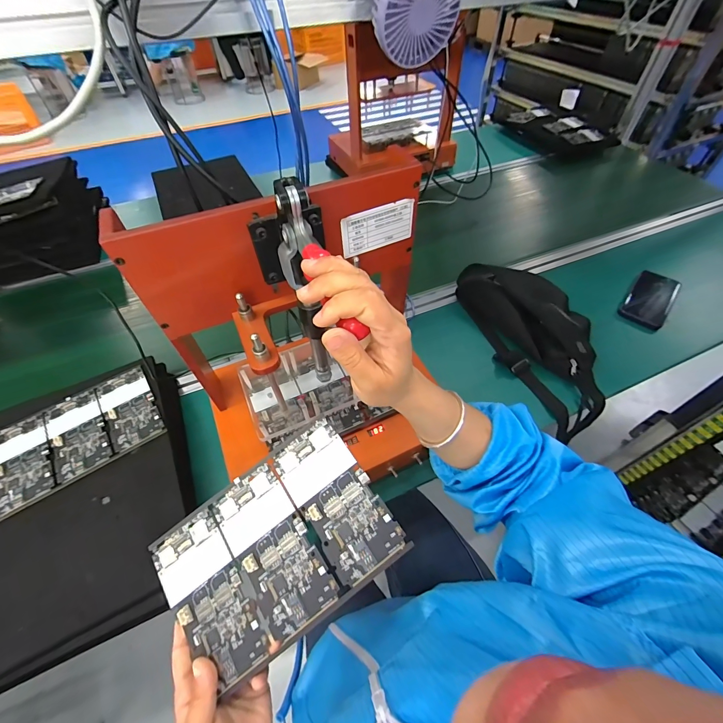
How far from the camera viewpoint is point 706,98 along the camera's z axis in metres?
1.386

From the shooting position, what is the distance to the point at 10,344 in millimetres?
804

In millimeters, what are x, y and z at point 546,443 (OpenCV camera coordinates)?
(184, 82, 339)

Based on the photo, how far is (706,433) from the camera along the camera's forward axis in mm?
548

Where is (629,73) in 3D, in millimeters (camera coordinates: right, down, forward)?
(1104, -1187, 1402)

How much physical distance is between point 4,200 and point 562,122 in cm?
160.1

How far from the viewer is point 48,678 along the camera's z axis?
95.2 cm

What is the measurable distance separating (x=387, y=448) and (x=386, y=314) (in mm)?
299

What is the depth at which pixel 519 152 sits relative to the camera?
1202 mm

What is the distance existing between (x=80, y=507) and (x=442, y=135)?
1164 millimetres

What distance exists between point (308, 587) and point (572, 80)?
2.414 meters

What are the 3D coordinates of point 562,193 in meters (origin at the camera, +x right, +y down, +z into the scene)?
(0.821, -0.688, 1.391)

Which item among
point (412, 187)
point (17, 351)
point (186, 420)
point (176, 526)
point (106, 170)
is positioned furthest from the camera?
point (106, 170)

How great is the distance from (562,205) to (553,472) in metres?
1.479

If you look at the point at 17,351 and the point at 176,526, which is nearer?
the point at 176,526

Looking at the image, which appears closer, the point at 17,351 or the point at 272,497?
the point at 272,497

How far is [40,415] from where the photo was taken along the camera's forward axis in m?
0.502

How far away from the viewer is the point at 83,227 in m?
0.844

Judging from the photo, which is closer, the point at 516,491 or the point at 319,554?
the point at 319,554

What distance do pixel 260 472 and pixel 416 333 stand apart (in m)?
0.448

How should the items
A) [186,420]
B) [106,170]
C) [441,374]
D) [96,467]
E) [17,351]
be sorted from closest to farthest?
[96,467]
[186,420]
[441,374]
[17,351]
[106,170]

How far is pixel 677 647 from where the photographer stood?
17.4 cm

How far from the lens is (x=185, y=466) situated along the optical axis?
48.7 cm
